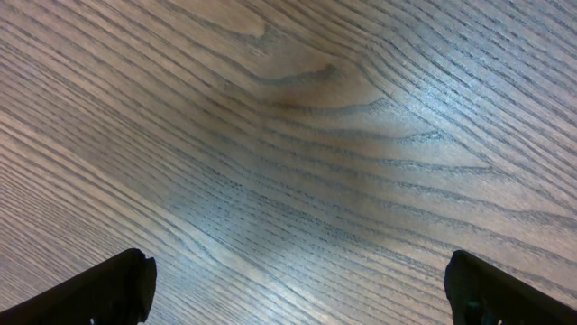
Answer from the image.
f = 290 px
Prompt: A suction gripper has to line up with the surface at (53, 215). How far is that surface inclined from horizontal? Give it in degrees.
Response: 0

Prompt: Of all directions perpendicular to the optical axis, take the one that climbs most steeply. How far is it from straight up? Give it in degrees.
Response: 71

